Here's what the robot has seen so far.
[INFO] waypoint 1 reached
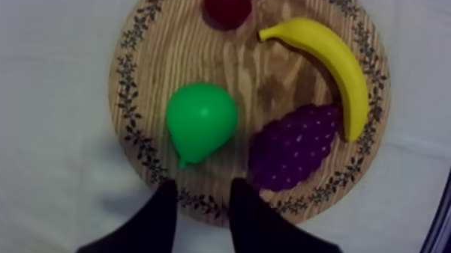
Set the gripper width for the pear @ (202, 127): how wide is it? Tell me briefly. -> The pear @ (202, 127): about 69 millimetres.
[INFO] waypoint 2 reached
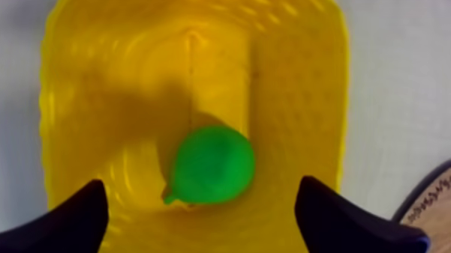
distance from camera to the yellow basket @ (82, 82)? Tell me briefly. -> 200 millimetres from the camera.
